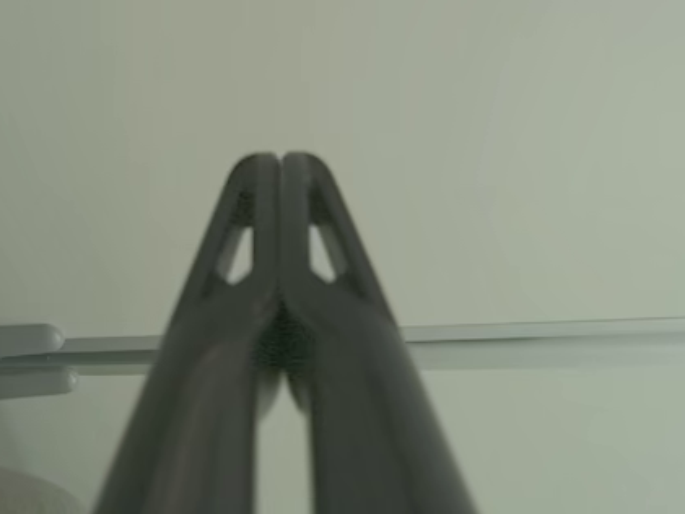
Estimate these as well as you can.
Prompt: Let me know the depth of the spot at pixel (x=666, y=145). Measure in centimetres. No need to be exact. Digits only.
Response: 76

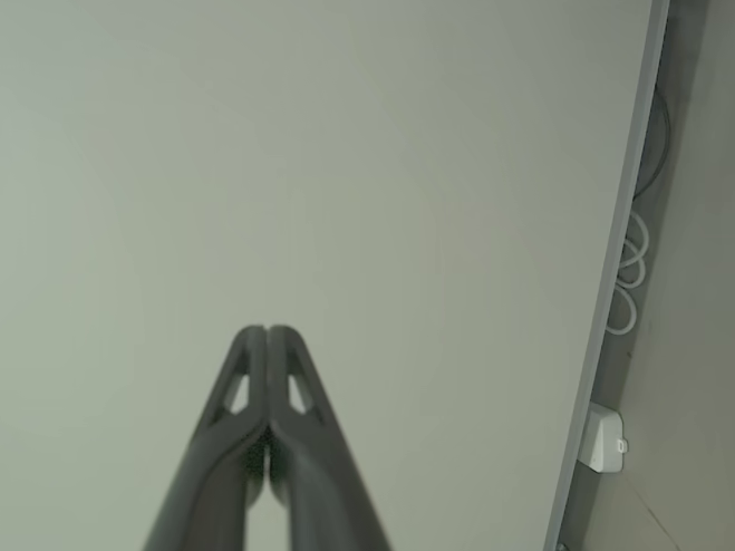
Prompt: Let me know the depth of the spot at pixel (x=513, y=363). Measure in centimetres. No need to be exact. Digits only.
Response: 79

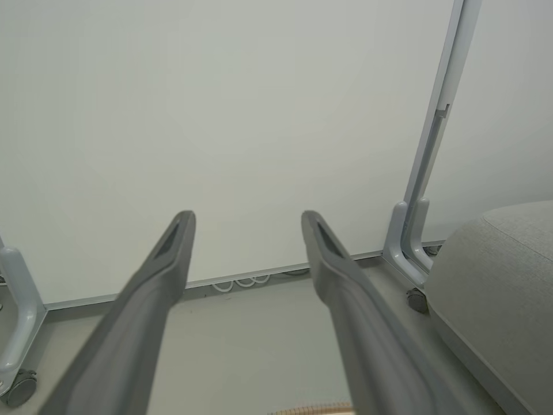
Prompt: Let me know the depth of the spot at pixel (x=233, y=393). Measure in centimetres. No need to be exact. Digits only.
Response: 56

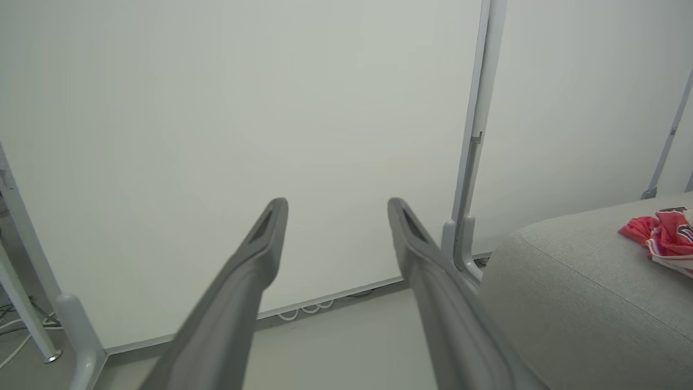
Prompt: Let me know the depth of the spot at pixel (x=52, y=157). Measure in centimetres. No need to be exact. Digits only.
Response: 44

